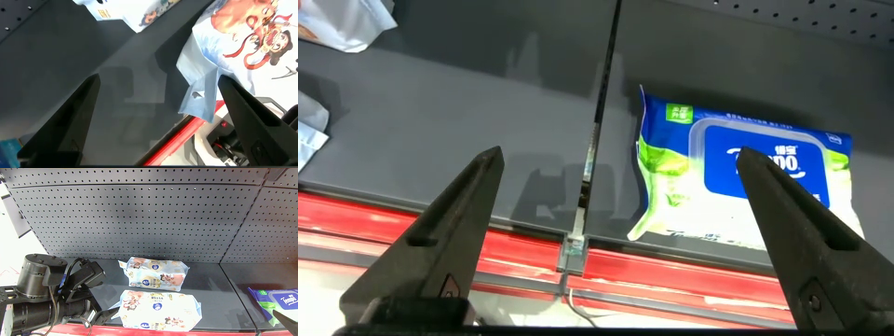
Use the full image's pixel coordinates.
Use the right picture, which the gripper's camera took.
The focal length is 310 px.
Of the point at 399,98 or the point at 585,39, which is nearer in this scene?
the point at 399,98

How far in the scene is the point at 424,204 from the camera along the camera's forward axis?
23.3cm

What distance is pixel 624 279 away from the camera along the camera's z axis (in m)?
0.259

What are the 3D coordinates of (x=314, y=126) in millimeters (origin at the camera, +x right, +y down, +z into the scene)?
(-214, -31, 230)

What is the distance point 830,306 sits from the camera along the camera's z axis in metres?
0.071

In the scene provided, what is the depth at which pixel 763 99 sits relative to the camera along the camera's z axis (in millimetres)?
322

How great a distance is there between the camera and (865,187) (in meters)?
0.297

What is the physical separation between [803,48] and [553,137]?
31.8 centimetres

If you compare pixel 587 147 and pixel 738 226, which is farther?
pixel 587 147

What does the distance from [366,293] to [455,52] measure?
27.8 cm

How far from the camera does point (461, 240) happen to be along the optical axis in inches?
3.33

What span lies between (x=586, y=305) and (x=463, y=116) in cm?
84.0

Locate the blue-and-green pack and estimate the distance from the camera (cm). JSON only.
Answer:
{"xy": [722, 173], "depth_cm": 22.5}

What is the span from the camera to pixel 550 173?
0.845 ft

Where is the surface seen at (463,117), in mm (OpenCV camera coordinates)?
(-115, -44, 266)

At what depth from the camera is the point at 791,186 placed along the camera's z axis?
0.309ft

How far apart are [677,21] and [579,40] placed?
117mm

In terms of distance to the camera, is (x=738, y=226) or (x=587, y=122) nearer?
(x=738, y=226)
